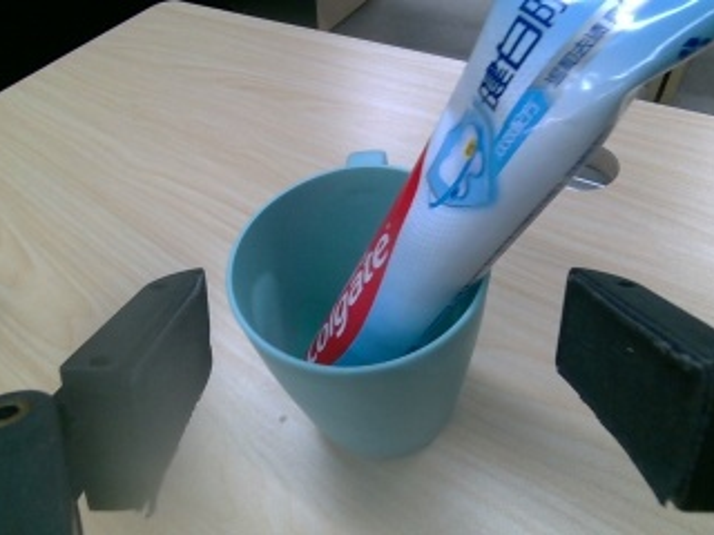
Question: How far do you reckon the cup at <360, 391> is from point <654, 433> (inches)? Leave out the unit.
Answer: 3

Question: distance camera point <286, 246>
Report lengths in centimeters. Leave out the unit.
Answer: 19

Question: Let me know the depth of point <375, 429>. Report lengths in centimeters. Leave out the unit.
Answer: 17

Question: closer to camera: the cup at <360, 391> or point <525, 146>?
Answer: point <525, 146>

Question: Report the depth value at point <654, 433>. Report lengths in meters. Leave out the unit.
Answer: 0.07

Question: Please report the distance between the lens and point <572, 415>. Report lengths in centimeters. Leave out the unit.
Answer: 22

